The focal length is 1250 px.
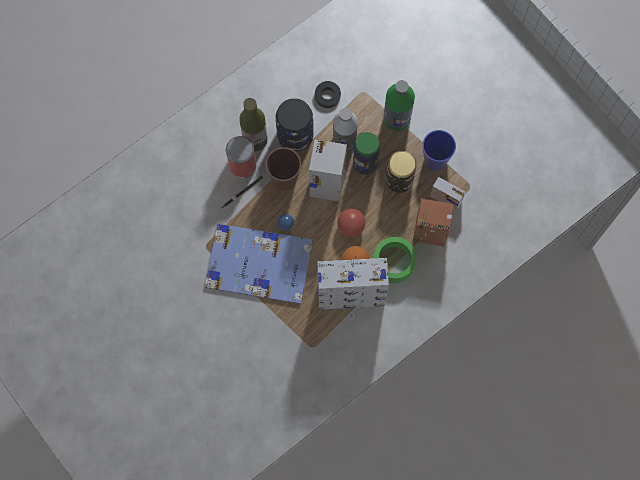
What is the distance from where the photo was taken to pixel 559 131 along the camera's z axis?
3.03m

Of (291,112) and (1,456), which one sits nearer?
(291,112)

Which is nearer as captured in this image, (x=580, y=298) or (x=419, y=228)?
(x=419, y=228)

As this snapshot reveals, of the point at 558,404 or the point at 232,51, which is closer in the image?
the point at 558,404

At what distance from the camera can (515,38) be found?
10.156ft

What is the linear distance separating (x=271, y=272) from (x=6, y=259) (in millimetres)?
628

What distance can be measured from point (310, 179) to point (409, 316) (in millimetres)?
395

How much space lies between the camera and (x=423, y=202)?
2.84m

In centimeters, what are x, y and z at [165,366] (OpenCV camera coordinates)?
(-35.6, 29.2, 287.6)

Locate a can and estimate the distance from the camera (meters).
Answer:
[241,156], 2.885 meters

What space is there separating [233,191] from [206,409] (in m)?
0.53

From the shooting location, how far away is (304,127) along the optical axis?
2.89m

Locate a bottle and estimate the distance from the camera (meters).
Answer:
[345,127], 2.891 meters

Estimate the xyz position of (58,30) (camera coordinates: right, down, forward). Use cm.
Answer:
(-83.0, -66.5, 395.8)

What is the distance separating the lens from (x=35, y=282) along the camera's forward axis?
293.0 cm

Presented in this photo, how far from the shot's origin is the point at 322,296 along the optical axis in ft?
9.12

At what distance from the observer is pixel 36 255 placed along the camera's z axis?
9.673ft

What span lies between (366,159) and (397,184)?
0.10m

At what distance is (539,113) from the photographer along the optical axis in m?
3.04
